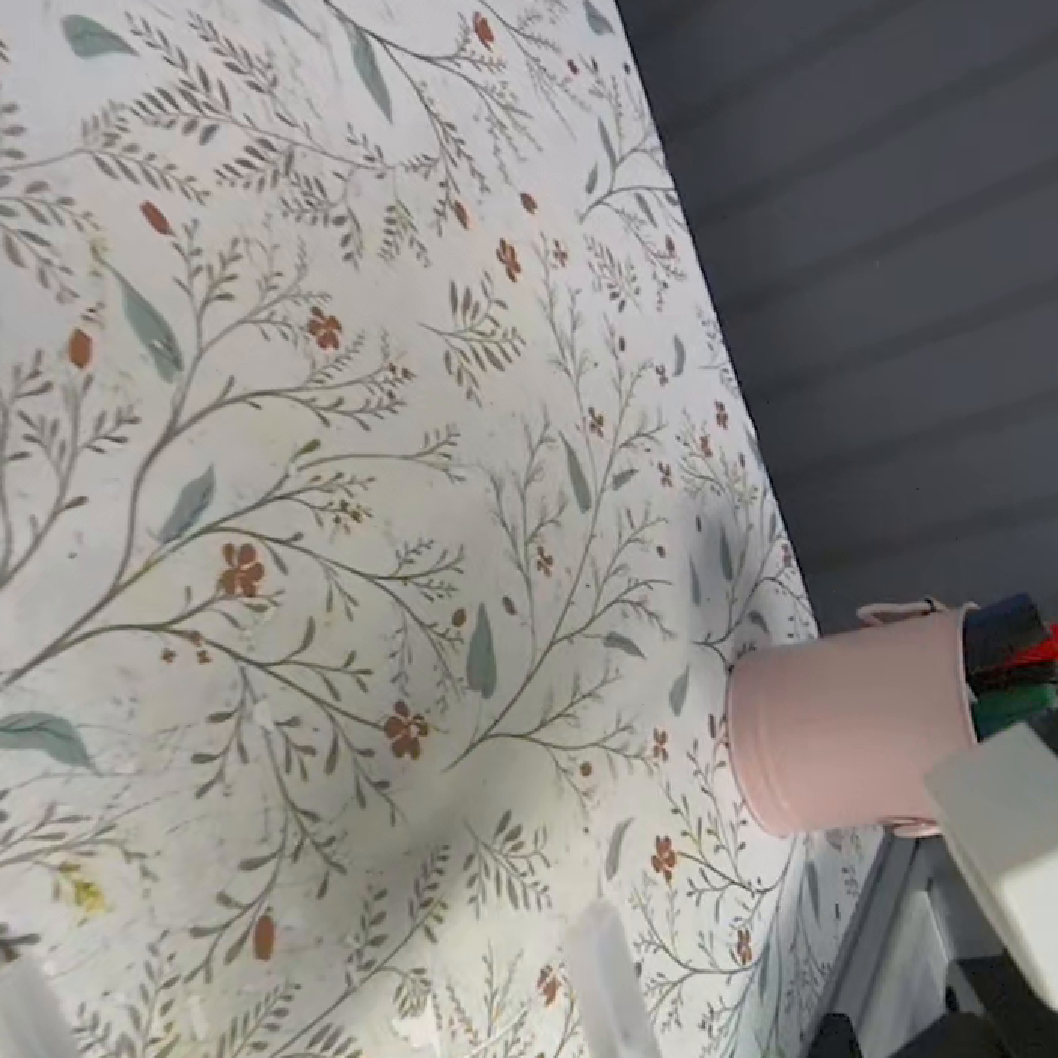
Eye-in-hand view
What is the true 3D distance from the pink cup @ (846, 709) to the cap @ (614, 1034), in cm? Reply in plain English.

The distance separating the pink cup @ (846, 709) and the cap @ (614, 1034) is roughly 33.0 centimeters.

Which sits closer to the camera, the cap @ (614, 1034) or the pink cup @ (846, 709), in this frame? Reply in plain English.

Comparing the cap @ (614, 1034) and the pink cup @ (846, 709), the smaller distance from the camera belongs to the cap.

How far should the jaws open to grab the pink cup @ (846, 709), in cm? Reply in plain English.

The pink cup @ (846, 709) measures 11.2 centimeters across.

